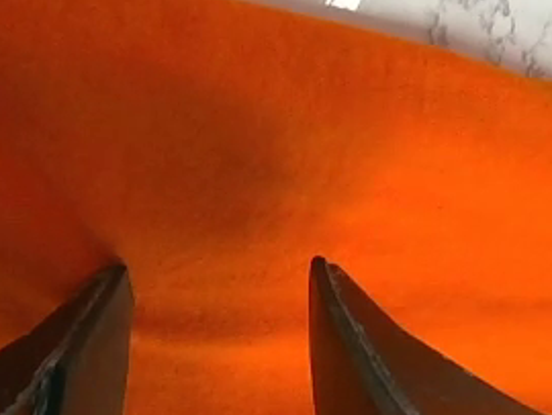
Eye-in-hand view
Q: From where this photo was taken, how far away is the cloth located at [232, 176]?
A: 144mm
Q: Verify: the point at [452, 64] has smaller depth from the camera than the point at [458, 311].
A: Yes
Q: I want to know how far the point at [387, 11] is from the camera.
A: 146mm
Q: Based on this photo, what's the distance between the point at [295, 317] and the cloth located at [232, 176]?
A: 45mm
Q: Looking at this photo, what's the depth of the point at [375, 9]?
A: 145mm
